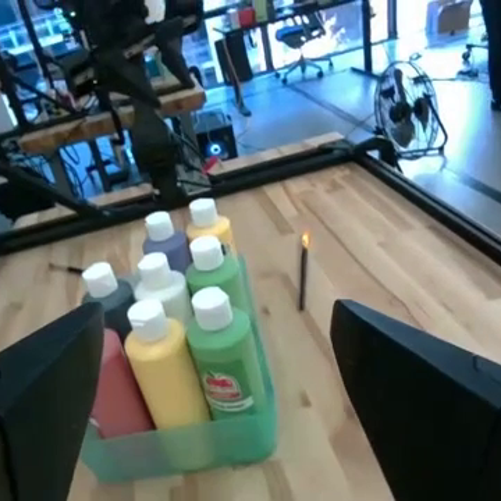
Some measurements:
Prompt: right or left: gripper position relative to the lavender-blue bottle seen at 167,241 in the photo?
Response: Right.

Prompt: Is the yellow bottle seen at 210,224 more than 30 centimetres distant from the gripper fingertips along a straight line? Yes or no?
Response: Yes.

